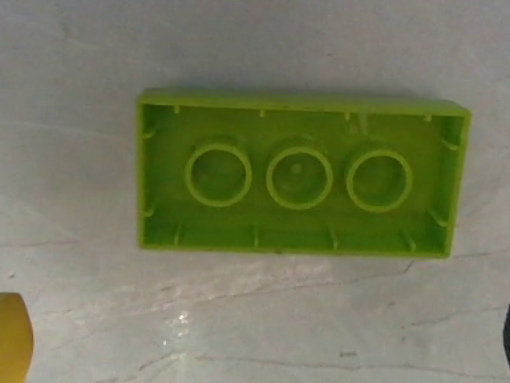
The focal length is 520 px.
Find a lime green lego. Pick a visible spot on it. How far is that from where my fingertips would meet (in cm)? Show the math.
Where the fingertips would meet: at (269, 319), depth ≈ 9.3 cm
Lime green lego: at (245, 173), depth ≈ 10.5 cm
Ahead = object depth − fingertip depth = 10.5 − 9.3 = 1.2 cm
Right of the fingertips ≈ -0.5 cm
Down from the fingertips ≈ -2.5 cm
Distance = √(ahead² + right² + down²) = √(1.2² + (-0.5)² + (-2.5)²) = 2.8 cm
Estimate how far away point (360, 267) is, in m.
0.123
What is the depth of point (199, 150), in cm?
10.2
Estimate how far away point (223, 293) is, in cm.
12.4
